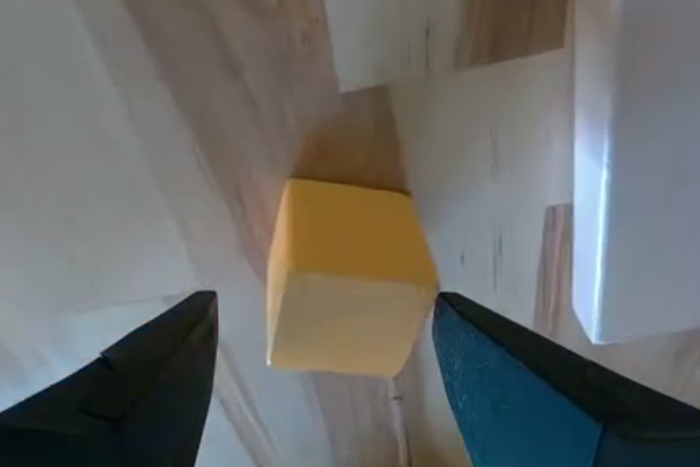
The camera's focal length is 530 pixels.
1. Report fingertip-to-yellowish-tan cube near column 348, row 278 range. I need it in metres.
0.014 meters
